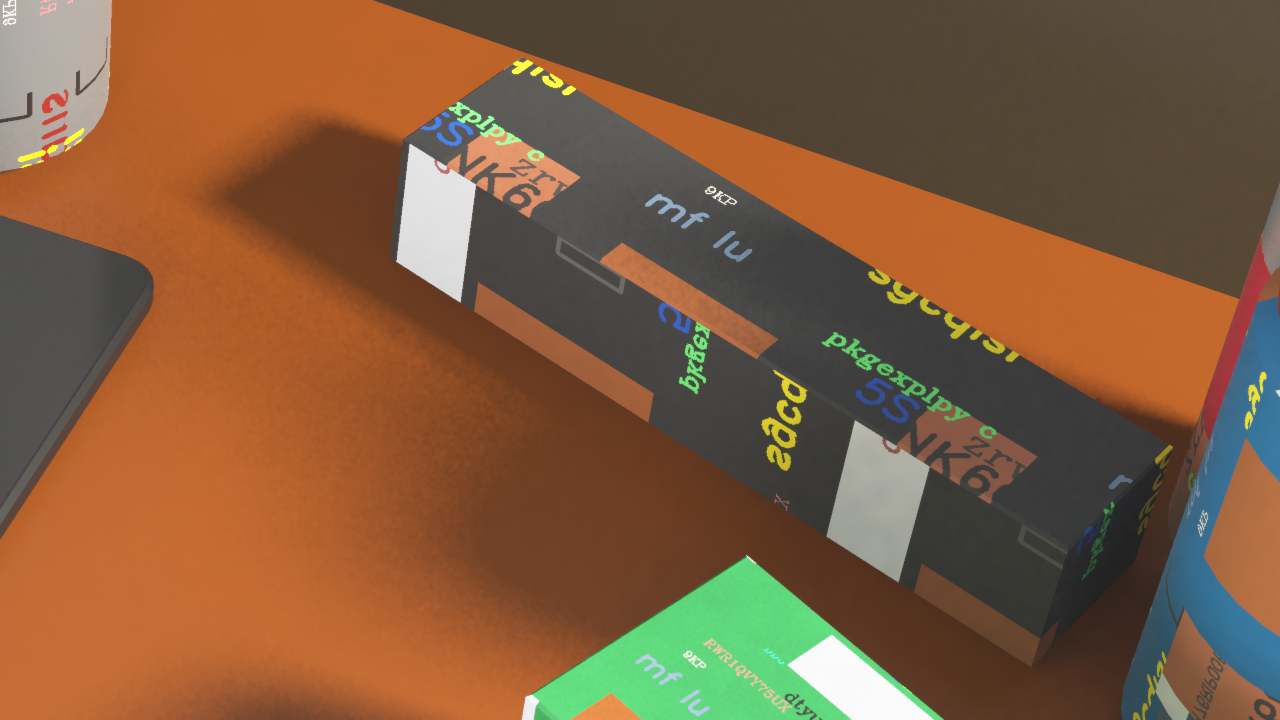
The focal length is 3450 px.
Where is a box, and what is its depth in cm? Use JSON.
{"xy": [778, 357], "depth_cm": 80.4}
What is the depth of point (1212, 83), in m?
1.02
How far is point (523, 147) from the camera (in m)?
0.85
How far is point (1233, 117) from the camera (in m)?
1.03
